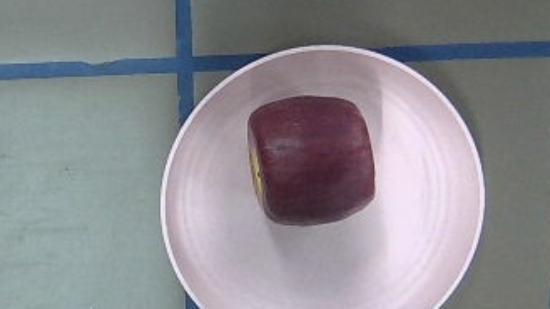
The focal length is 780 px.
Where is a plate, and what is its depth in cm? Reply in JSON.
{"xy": [323, 288], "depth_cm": 49.9}
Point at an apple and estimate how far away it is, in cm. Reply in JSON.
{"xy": [313, 159], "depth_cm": 40.4}
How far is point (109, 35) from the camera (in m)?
0.473
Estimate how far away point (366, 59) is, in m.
0.463
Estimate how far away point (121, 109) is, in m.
0.483
